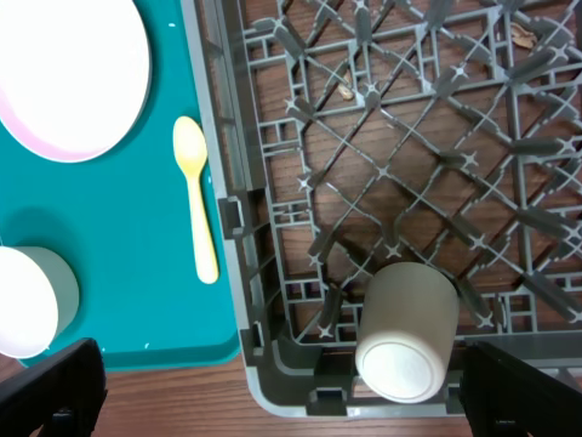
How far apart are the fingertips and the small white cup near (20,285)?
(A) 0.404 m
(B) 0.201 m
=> (A)
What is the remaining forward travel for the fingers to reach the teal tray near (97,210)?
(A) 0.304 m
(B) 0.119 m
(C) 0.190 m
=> (A)
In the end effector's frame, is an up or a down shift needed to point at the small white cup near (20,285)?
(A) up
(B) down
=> (B)
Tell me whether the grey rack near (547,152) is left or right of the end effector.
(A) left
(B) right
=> (B)
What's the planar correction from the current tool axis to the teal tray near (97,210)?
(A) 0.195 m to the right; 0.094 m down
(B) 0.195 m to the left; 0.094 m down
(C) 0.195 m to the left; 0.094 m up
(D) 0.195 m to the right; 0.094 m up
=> (B)
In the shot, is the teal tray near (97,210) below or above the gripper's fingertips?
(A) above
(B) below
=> (A)
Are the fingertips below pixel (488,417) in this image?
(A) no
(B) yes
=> (A)
